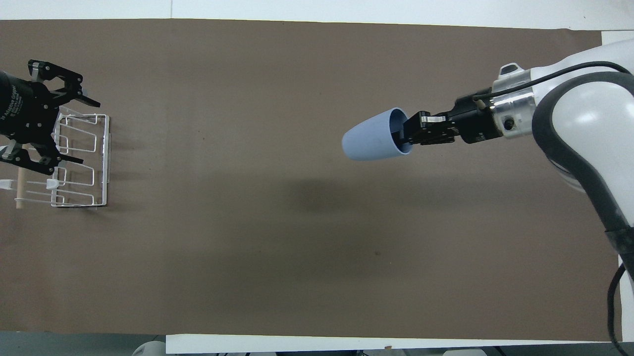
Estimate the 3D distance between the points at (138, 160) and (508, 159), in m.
0.934
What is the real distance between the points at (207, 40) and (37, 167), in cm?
55.7
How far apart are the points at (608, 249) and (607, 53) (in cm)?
68.4
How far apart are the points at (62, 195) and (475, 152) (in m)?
1.042
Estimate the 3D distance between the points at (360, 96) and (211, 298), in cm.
62.8
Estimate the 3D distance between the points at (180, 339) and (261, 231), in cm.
32.4
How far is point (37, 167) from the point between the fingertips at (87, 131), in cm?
9.7
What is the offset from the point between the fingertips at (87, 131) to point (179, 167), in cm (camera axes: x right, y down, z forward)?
1.3, 4.6, 31.9
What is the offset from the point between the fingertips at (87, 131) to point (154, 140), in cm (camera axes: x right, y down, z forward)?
-4.9, -2.3, 32.2
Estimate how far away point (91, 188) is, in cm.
83.8
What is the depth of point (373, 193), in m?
0.848
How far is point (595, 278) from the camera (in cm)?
83.3
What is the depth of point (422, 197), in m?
0.847
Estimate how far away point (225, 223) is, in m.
0.841
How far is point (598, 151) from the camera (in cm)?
30.4
